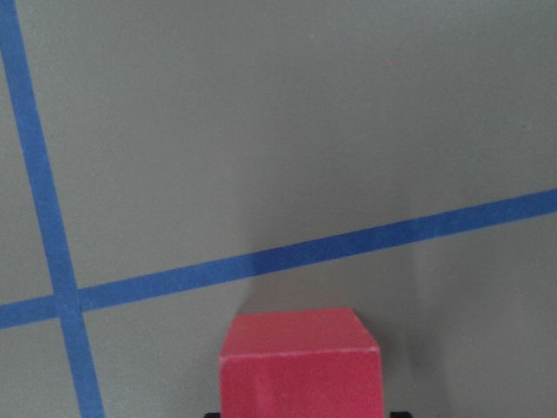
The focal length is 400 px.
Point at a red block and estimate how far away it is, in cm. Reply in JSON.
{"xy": [302, 363], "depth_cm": 12.6}
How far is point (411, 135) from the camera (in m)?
0.17
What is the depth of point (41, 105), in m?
0.17
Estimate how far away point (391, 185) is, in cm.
17.4
